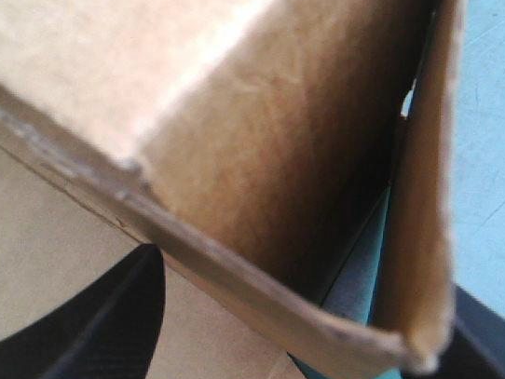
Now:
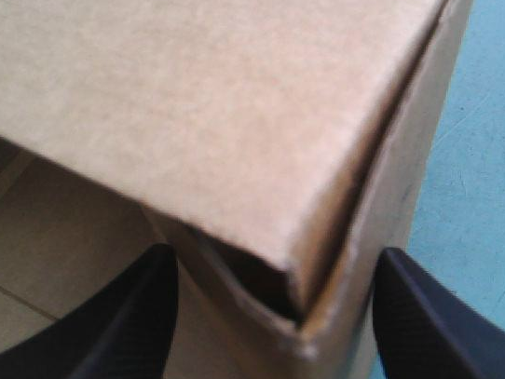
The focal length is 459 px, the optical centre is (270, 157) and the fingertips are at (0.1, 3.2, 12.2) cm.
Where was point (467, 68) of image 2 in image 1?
out of view
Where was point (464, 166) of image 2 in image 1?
[483, 78]
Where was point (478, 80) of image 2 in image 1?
out of view
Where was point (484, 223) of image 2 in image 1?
[491, 140]
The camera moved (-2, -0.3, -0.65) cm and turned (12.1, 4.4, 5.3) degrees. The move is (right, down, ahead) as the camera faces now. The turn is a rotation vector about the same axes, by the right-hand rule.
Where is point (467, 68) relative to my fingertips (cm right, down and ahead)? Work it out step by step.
Match in image 1: out of view, so can't triangulate
Depth by eye ≈ 31.6 cm
Right of the camera ≈ 13.4 cm
Down from the camera ≈ -6.1 cm
From the fingertips = (right, down, depth) - fingertips = (13.4, -6.1, 31.6) - (0.1, 3.2, 12.2) = (13.3, -9.3, 19.4) cm
Between the fingers? no
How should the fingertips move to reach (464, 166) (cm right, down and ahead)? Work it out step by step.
Match in image 1: (483, 78)
Lens distortion: small
Without the rotation = (483, 78) rotated by (-12.1, -4.4, -5.3) degrees = (435, 160)
Disparity in x = 435 - 464 = -29 px
Pixels from centre = 435 - 270 = 165 px
Depth = (focal length · move right - pixels from centre · move ahead) / disparity = (459 · (-2) - 165 · (-0.65)) / (-29) = (-918 - (-107.25)) / (-29) = -810.75 / (-29) = 28.0 cm
Right of the camera = (x - centre x) · depth / focal length = (464 - 270) · 28.0 / 459 = 11.8 cm
Down from the camera = (y - centre y) · depth / focal length = (166 - 157) · 28.0 / 459 = 0.5 cm
From the fingertips = (right, down, depth) - fingertips = (11.8, 0.5, 28.0) - (0.1, 3.2, 12.2) = (11.7, -2.7, 15.8) cm
Between the fingers? no
